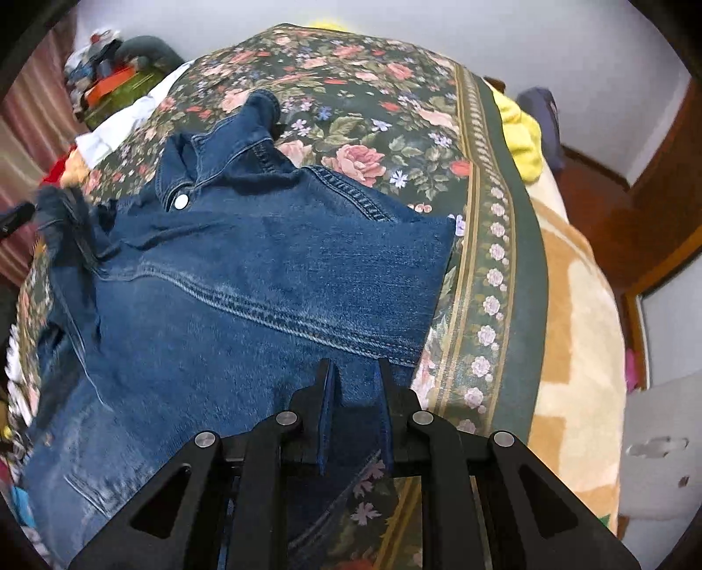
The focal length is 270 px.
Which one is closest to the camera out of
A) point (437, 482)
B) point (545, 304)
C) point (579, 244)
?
point (437, 482)

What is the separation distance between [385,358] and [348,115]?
9.55 inches

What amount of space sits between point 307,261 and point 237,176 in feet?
0.426

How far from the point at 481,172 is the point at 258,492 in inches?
9.45

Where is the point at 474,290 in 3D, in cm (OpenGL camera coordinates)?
(7.4, 0.3, -15.4)

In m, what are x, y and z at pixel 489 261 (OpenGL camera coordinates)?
(0.088, 0.022, -0.158)

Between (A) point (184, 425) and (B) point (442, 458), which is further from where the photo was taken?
(A) point (184, 425)

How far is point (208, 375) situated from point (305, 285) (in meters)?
0.073

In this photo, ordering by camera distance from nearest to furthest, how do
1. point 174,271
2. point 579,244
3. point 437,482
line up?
point 437,482
point 174,271
point 579,244

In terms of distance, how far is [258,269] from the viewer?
148mm

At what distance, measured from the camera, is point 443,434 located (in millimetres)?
70

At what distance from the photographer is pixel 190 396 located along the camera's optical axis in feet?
0.384

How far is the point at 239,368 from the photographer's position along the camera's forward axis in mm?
128

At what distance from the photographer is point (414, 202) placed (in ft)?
0.627

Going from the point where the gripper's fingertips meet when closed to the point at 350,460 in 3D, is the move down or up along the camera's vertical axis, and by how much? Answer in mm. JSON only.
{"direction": "down", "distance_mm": 40}

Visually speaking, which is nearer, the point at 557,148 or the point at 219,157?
the point at 219,157

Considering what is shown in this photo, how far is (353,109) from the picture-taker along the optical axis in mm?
235

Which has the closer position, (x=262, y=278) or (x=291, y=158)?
(x=262, y=278)

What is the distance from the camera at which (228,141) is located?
0.693 ft

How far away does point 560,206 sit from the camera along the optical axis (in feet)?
1.007

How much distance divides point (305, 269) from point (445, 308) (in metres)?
0.084

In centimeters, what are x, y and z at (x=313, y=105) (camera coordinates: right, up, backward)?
(-4.4, 20.8, -24.0)

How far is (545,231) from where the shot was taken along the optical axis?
165 mm

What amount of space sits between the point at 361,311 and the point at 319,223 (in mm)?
64

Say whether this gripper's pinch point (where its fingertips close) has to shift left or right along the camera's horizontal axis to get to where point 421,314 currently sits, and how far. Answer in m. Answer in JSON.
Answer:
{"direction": "right", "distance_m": 0.033}

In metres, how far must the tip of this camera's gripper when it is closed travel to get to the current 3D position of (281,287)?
0.058

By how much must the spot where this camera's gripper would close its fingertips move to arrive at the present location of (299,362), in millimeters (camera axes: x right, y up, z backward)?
(-28, 3, 0)
